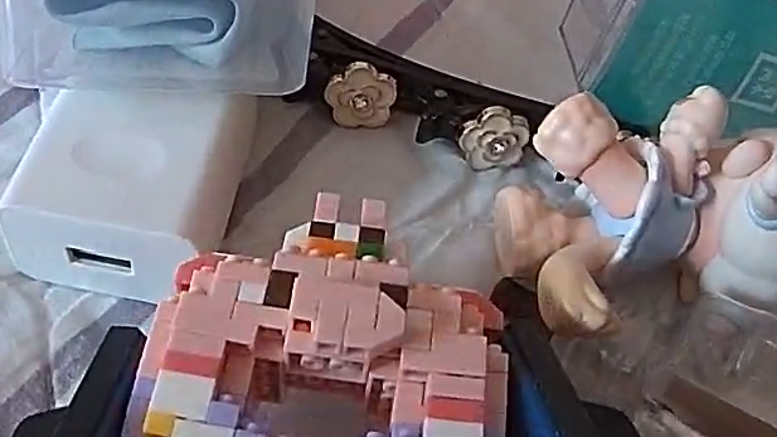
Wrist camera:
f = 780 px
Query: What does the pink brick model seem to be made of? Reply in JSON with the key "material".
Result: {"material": "plastic"}
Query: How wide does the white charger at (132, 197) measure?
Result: 4.0 cm
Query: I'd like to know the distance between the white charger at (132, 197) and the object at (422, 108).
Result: 7.3 cm
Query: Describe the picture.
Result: A mostly pink toy-brick model sits between black gripper fingers, with a white USB charger, a black item with flower decorations, small figurines and a folded light blue cloth in a clear container around it.
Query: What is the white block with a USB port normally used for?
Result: Charging electronic devices
